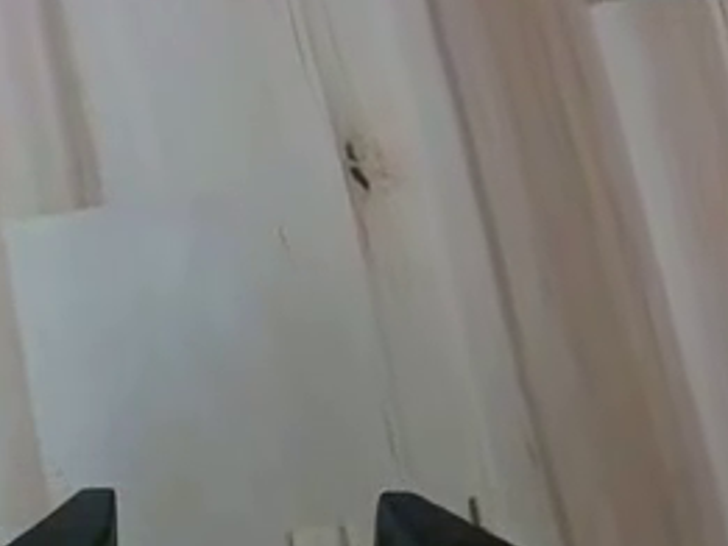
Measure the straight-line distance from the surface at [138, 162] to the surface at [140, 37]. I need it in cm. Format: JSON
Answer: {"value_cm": 2.8}
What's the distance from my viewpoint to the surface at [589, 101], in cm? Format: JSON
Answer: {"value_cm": 21.1}
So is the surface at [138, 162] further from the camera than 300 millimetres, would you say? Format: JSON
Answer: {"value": false}
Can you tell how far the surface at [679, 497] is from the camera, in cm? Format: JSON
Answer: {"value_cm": 19.4}
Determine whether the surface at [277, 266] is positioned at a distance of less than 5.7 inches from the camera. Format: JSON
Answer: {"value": false}
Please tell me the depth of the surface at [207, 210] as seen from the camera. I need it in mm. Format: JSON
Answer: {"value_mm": 184}
